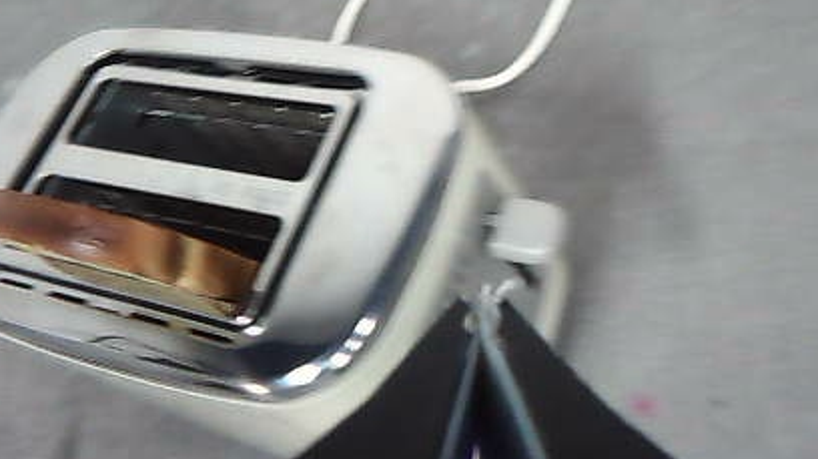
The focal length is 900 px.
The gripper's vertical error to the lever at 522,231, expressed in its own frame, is 0.09 meters down.
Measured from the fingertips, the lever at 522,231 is 0.23 meters away.
